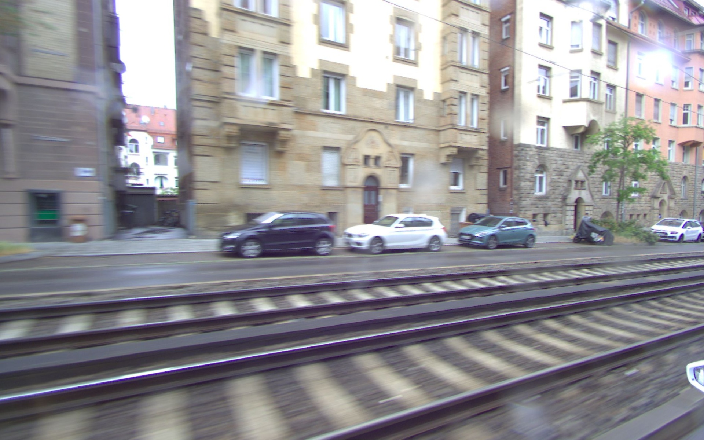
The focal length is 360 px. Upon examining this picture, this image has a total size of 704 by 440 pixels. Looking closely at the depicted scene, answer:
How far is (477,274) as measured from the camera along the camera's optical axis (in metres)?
9.11

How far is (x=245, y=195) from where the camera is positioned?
15.5 m

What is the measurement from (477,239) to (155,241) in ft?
41.9

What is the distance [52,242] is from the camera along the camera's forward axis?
10.3 m

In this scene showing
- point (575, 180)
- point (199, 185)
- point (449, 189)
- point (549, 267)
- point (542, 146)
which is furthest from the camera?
point (575, 180)

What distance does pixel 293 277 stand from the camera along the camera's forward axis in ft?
22.5

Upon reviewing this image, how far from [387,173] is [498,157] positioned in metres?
10.7

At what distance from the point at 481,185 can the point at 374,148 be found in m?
7.99

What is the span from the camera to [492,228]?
642 inches

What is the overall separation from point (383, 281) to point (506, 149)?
20.5 m

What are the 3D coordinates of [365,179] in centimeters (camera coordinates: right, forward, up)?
(57, 1854, 212)

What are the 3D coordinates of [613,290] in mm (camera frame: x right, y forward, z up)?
(5510, 7698, -1384)

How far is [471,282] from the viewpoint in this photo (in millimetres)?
7055

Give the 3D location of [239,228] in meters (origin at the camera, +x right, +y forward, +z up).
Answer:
(-3.49, 10.90, -0.19)

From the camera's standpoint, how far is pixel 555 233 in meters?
26.2

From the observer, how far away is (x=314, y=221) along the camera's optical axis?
40.2 feet

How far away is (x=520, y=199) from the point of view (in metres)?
24.2

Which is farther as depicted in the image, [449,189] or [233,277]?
[449,189]

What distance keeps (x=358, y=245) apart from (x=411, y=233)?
2130 mm

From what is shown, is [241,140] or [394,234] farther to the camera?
[241,140]

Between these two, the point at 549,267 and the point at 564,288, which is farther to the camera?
the point at 549,267

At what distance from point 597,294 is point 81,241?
13.4 metres

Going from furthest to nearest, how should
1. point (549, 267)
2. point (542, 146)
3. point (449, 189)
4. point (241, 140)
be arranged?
1. point (542, 146)
2. point (449, 189)
3. point (241, 140)
4. point (549, 267)
